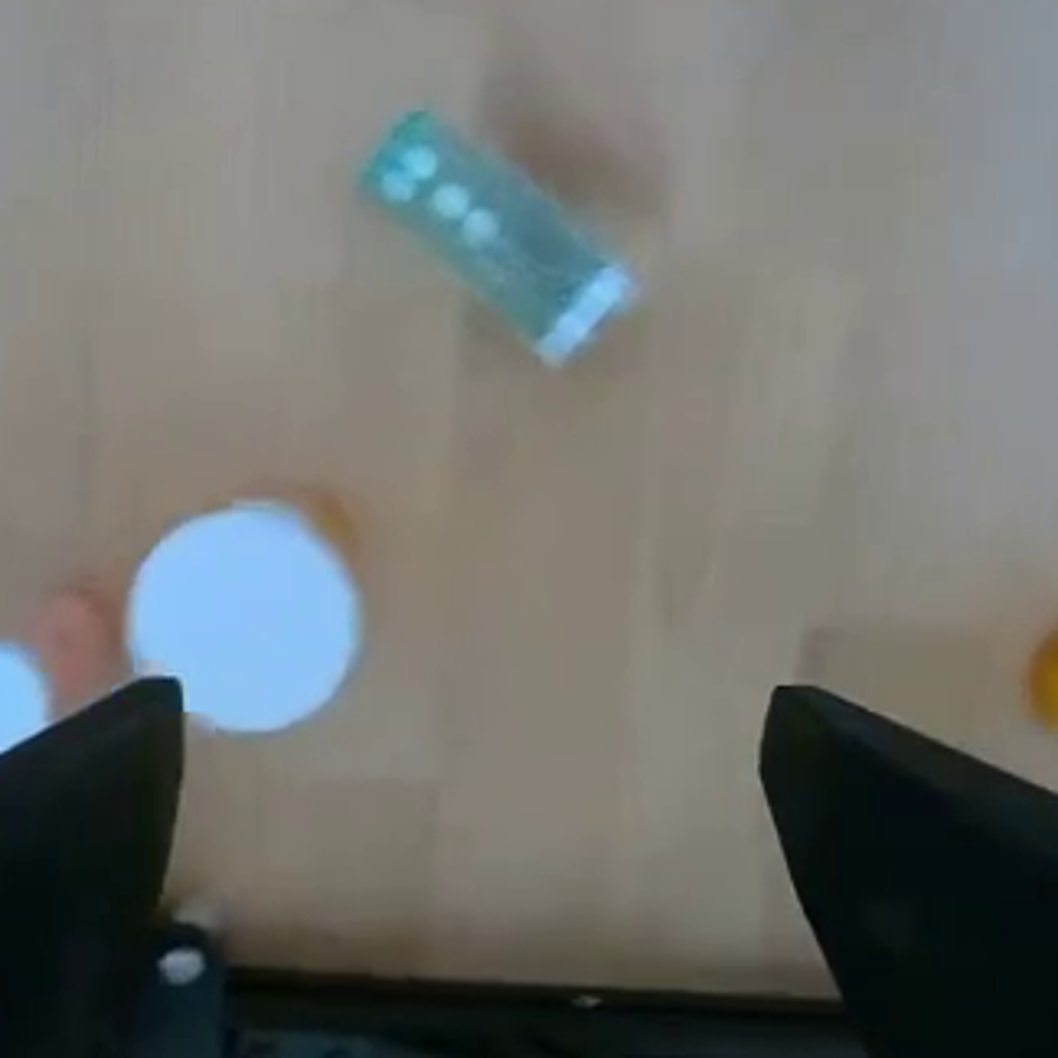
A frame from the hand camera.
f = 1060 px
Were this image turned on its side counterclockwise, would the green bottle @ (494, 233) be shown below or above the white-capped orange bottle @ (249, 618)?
above
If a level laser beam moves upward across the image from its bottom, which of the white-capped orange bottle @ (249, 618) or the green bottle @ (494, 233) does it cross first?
the white-capped orange bottle
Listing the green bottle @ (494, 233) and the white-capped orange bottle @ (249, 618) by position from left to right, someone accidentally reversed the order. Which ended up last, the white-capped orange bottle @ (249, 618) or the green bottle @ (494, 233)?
the white-capped orange bottle
